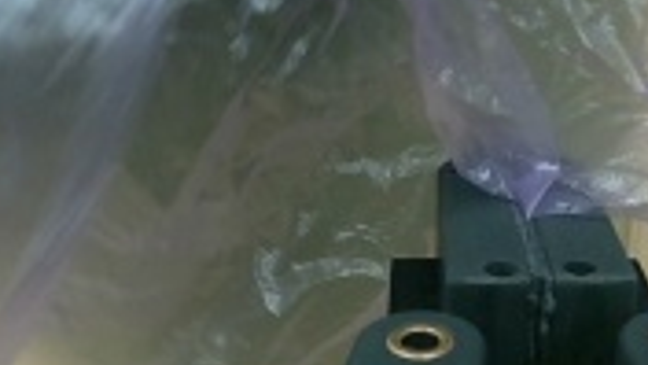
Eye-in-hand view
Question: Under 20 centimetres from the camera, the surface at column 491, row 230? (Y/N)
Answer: Y

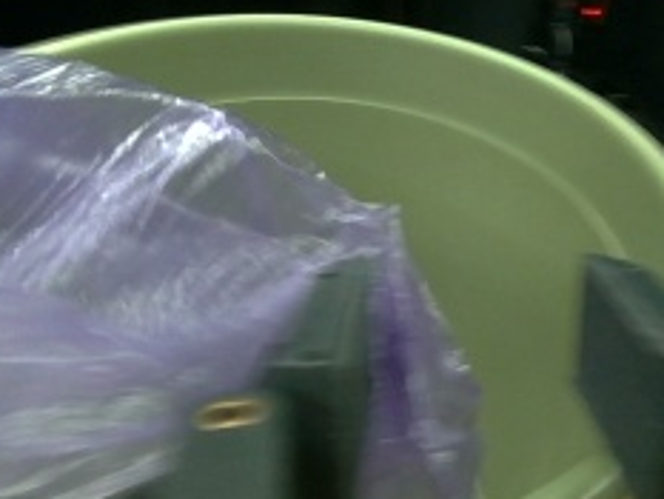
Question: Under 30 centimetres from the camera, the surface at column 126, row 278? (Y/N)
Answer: Y

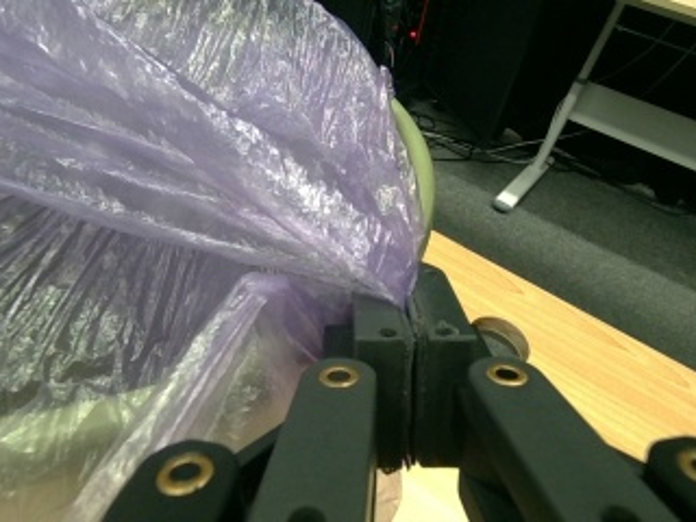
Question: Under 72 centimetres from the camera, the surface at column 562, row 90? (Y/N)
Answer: N

